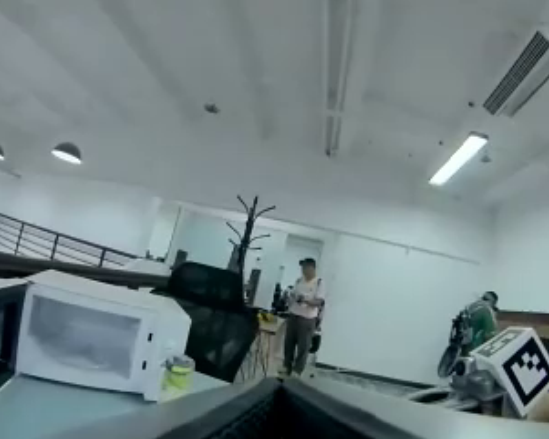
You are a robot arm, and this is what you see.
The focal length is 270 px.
The spot at x=143, y=50 lies at roughly 3.32 m from the camera.
The microwave located at x=97, y=334 lies at roughly 0.69 m from the camera.
The spot at x=309, y=10 lies at roughly 2.34 m from the camera.
The spot at x=383, y=53 lies at roughly 2.56 m from the camera.
The spot at x=383, y=316 lies at roughly 4.07 m from the camera.
The spot at x=347, y=212 lies at roughly 4.48 m from the camera.
The straight-line distance between the microwave located at x=97, y=334 and the spot at x=347, y=212 is 4.19 m.
